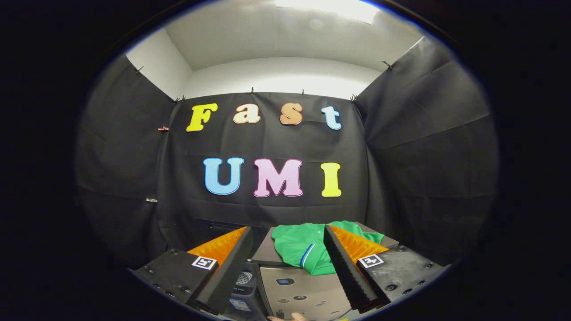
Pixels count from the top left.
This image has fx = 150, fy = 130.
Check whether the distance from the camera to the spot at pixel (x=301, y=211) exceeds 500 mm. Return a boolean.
True

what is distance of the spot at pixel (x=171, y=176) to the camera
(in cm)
The camera is 88.8 cm from the spot at pixel (x=171, y=176).

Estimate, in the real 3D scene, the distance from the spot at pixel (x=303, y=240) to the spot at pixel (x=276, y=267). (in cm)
The distance is about 12.7 cm.

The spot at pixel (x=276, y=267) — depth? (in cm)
I'd estimate 26.0 cm.

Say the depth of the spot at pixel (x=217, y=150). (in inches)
Approximately 39.5 in.

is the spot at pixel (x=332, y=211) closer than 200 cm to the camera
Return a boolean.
True

